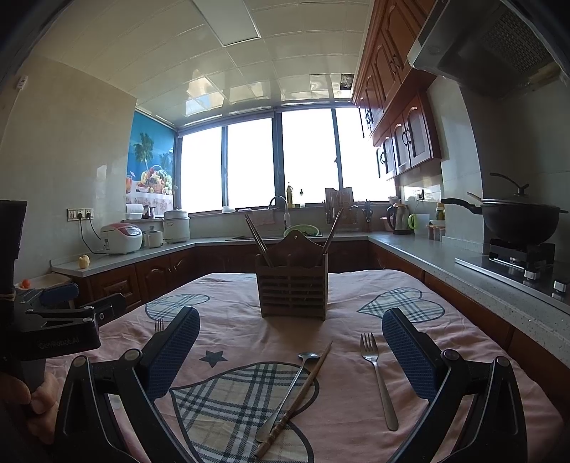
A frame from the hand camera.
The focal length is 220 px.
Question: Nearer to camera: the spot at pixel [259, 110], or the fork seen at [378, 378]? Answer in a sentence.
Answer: Between the spot at pixel [259, 110] and the fork seen at [378, 378], the one closer to the camera is the fork seen at [378, 378].

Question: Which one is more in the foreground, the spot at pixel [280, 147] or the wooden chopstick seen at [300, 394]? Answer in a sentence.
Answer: Between the spot at pixel [280, 147] and the wooden chopstick seen at [300, 394], the one that comes first in depth is the wooden chopstick seen at [300, 394].

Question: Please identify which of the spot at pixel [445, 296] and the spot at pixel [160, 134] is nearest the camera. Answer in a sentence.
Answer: Between the spot at pixel [445, 296] and the spot at pixel [160, 134], the lens is nearest to the spot at pixel [445, 296].

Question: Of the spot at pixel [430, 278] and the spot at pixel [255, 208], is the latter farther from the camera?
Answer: Yep

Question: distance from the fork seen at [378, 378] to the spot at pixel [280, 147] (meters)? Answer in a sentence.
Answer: The vector from the fork seen at [378, 378] to the spot at pixel [280, 147] has a length of 2.26 metres.

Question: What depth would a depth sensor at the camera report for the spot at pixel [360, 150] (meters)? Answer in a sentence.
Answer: Seen from the camera, the spot at pixel [360, 150] lies at a depth of 2.03 metres.

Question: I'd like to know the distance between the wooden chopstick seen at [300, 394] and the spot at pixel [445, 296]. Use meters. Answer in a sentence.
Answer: The Euclidean distance from the wooden chopstick seen at [300, 394] to the spot at pixel [445, 296] measures 0.48 metres.

